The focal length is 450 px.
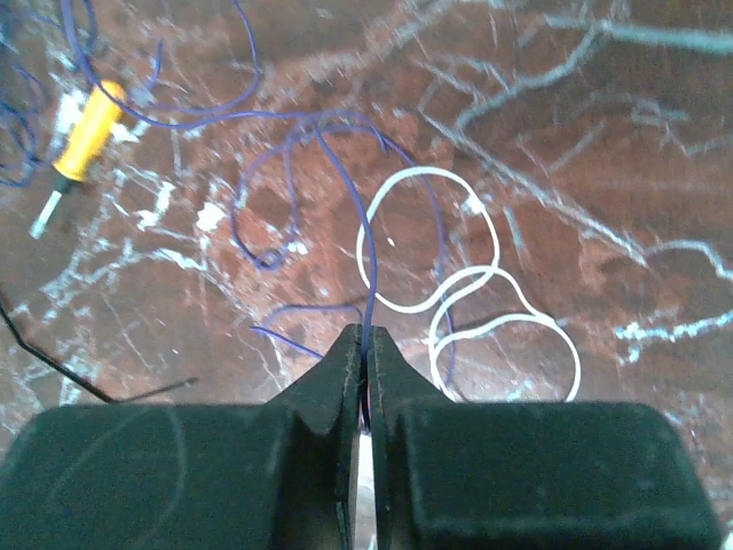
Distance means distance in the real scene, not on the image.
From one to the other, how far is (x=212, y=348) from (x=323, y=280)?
0.099 m

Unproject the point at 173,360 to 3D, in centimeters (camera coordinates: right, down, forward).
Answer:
(-14.2, 5.9, 32.4)

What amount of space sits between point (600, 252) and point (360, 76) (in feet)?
0.536

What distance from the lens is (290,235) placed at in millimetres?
283

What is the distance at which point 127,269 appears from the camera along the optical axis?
1.068 feet

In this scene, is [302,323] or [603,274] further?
[302,323]

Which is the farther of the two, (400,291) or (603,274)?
(400,291)

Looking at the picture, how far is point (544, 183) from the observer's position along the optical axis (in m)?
0.235

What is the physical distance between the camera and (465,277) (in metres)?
0.254

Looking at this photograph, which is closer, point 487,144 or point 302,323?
point 487,144

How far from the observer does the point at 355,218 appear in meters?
0.268

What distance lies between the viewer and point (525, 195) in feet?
0.782

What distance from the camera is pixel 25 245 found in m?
0.353

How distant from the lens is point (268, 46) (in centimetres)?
27.0

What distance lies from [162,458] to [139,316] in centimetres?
33.2

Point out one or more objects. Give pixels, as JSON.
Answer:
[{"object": "wires", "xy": [361, 230]}]

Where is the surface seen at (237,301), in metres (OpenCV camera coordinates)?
(-0.088, 0.016, 0.301)

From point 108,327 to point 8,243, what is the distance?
0.375 ft
